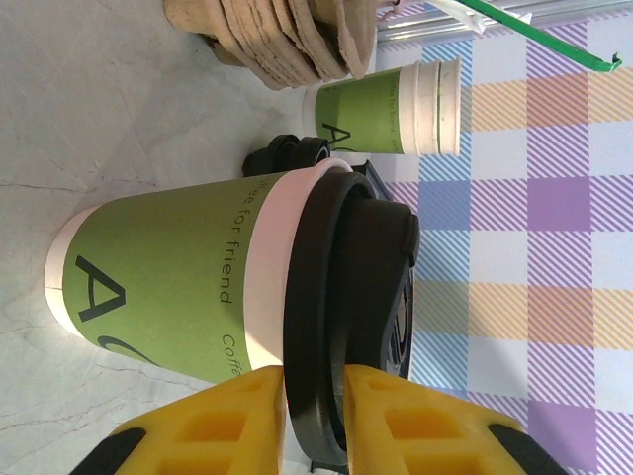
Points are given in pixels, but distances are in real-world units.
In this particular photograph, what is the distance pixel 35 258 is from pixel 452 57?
75.7 centimetres

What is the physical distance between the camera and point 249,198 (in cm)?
11.7

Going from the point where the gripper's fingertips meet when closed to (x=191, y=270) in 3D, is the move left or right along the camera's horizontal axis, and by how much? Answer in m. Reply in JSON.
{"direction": "left", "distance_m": 0.036}

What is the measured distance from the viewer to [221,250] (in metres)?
0.111

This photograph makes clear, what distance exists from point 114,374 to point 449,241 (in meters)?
0.594

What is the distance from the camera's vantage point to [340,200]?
0.104 metres

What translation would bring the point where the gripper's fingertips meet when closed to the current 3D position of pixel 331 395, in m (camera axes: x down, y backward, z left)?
(0.003, -0.003, -0.004)

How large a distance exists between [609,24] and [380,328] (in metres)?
0.804

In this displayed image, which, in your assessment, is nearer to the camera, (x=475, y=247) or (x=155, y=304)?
(x=155, y=304)

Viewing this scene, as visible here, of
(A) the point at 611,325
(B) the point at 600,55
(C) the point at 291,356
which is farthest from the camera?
(B) the point at 600,55

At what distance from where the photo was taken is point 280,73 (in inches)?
8.33

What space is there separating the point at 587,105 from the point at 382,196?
388 millimetres

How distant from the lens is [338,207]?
0.103 m

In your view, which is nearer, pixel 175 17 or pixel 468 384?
pixel 175 17

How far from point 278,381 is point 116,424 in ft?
0.465

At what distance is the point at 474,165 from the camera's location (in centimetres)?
67.4

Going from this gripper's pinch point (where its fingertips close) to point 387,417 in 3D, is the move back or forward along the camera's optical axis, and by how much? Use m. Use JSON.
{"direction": "back", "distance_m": 0.026}

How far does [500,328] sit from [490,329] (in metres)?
0.016

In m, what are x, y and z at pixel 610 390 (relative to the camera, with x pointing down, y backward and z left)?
(0.221, -0.561, -0.437)

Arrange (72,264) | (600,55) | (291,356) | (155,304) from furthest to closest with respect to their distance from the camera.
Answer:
(600,55) → (72,264) → (155,304) → (291,356)

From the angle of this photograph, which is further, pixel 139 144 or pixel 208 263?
pixel 139 144

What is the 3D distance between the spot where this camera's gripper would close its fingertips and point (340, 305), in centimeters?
2.0

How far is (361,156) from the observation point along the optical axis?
592mm

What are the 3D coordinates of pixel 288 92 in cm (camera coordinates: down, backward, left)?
(-13.2, -34.9, 2.0)

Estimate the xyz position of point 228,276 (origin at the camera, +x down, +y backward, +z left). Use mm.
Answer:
(10, -108, 23)

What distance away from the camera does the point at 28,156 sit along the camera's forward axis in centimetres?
14.1

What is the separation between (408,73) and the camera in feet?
1.116
